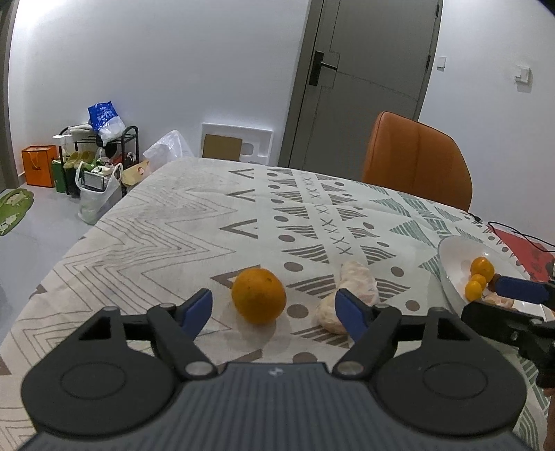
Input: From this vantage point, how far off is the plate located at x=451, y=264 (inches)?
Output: Maybe 10.8 in.
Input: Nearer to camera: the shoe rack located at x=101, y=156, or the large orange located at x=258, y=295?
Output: The large orange, it seems.
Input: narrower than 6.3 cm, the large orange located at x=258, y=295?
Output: Yep
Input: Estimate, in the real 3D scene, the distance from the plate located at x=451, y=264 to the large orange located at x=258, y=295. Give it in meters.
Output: Around 0.258 m.
